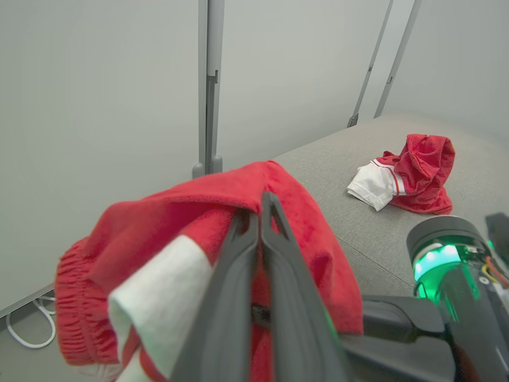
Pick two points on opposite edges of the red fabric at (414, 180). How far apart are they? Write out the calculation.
Actual size ≈ 14.3 cm
Opposite edges: (412, 212), (417, 134)
Apparent size = sqrt((417 - 412)^2 + (212 - 134)^2) = 78 px
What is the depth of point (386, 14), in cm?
129.0
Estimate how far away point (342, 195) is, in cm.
51.1
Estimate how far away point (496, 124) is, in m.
1.142
